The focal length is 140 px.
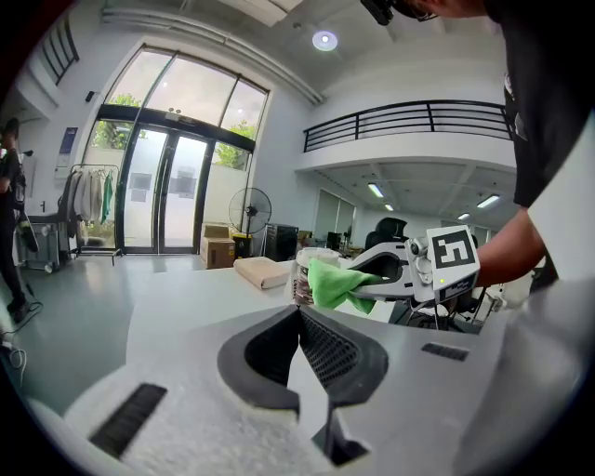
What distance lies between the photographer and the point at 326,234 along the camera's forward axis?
18.128 ft

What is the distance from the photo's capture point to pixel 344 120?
2.84m

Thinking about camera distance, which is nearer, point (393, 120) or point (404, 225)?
point (404, 225)

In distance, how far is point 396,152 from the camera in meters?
1.97

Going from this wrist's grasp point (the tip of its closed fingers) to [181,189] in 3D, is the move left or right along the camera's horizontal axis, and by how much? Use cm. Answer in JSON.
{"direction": "left", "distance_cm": 227.1}

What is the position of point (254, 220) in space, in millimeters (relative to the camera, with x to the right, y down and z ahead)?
(-794, -299, 2498)

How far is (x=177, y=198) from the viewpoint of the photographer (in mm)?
2176

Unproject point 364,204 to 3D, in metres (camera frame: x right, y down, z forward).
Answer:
(3.333, -1.591, 6.459)

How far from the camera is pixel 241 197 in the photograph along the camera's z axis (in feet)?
9.28

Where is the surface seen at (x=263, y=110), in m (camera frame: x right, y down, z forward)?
(-0.902, -3.379, 2.910)

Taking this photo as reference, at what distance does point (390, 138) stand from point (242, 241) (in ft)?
11.58

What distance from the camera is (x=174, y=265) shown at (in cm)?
192.2

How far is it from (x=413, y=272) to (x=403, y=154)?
2.82 m

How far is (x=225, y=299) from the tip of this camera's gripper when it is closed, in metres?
0.36

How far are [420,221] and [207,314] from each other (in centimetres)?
704.8

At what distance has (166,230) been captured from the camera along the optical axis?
7.035ft

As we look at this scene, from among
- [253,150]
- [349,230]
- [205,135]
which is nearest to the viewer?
[205,135]

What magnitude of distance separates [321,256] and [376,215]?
273.36 inches

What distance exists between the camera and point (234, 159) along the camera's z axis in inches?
111.79

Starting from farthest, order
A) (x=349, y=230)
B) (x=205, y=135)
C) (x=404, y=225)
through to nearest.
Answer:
(x=349, y=230) → (x=205, y=135) → (x=404, y=225)

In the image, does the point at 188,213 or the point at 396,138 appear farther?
the point at 188,213

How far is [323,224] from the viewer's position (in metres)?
5.26

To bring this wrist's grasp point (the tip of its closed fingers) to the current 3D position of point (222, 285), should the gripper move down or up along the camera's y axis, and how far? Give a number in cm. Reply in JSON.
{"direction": "down", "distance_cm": 11.3}

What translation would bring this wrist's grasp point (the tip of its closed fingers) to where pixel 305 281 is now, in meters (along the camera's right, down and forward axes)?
(0.007, 0.033, 0.155)

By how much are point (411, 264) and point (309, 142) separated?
14.883 feet

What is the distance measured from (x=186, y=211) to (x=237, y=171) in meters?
1.44

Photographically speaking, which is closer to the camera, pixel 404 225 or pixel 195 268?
pixel 404 225
